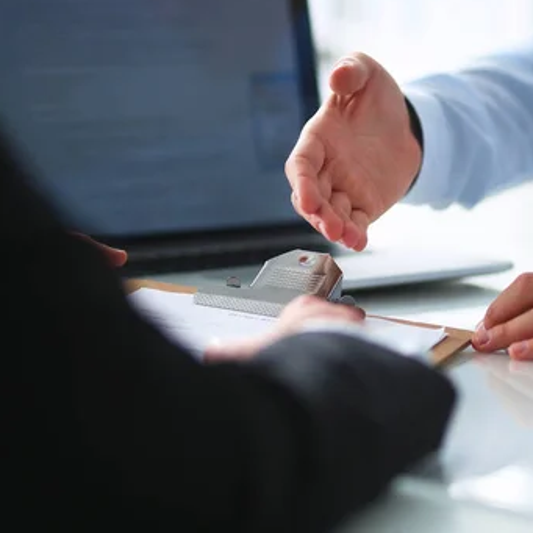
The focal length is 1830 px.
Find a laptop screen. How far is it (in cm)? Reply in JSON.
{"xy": [143, 89], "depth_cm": 152.9}
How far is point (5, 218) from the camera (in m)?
0.812
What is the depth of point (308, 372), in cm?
90.2
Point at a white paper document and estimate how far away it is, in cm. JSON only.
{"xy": [249, 325], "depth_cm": 116.8}
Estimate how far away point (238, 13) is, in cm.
158.3
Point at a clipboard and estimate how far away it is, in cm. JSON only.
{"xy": [438, 350], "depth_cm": 116.8}
